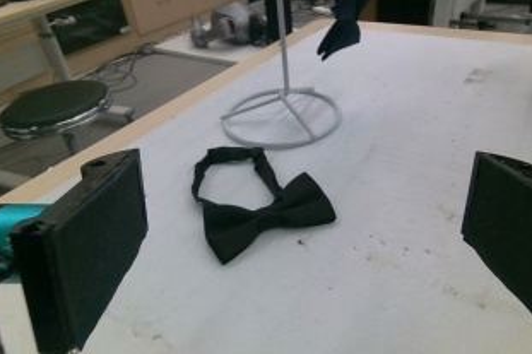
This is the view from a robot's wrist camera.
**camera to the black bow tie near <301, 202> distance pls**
29 cm

